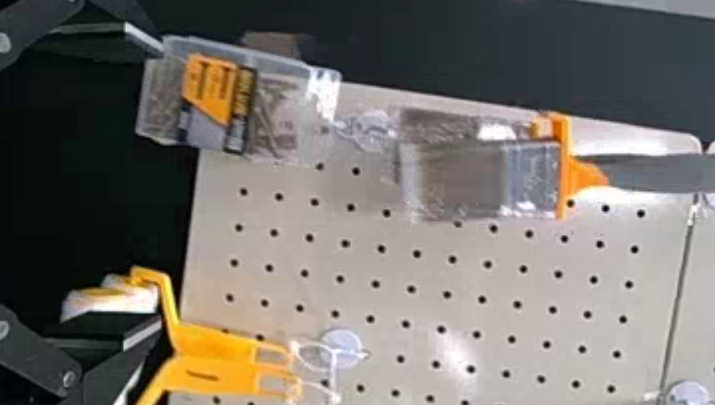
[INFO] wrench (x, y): Not in the image.
